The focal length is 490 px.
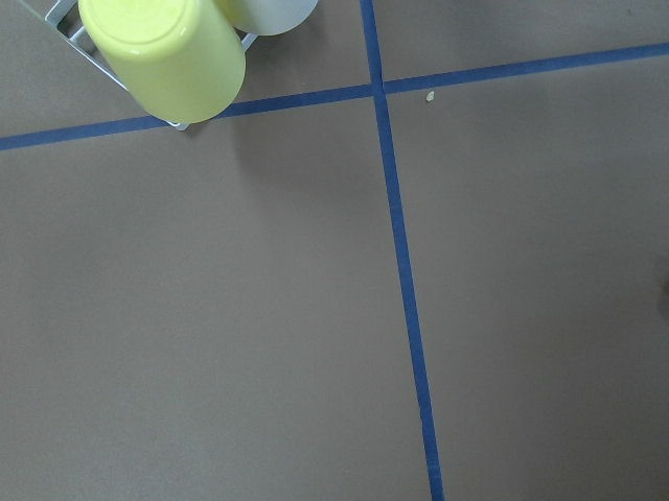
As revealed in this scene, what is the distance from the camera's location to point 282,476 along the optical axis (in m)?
0.38

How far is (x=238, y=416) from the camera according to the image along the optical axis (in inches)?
15.07

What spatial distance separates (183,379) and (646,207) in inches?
15.31

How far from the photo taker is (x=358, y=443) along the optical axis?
0.38 meters

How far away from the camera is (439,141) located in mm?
381

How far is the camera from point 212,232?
15.02 inches

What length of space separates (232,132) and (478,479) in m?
0.34

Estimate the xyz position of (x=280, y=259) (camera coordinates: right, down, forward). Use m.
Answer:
(-0.043, 0.005, 0.382)

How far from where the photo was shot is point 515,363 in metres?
0.38

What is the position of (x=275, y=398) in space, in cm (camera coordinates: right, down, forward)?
(-4.7, 11.4, 38.3)

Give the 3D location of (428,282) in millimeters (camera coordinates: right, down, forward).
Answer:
(73, 23, 382)

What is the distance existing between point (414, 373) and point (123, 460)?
23.9 centimetres

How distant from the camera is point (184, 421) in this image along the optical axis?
0.38 meters

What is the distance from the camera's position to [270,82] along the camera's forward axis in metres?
0.38

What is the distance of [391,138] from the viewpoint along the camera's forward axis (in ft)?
1.25

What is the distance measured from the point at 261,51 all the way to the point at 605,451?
416 mm

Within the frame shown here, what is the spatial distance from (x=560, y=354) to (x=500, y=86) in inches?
8.53

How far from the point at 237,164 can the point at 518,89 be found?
0.23m
